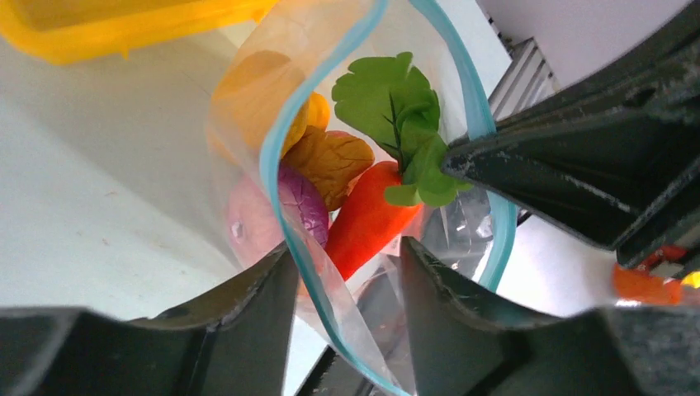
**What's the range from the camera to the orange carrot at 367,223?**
205 mm, roughly.

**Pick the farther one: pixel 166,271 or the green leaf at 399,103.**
It's pixel 166,271.

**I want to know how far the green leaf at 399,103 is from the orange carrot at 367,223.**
About 69 mm, straight-line.

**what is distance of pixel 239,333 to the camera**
The depth is 71 mm.

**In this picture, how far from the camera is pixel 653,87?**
About 117 mm.

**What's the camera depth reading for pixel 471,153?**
Looks like 160 mm.

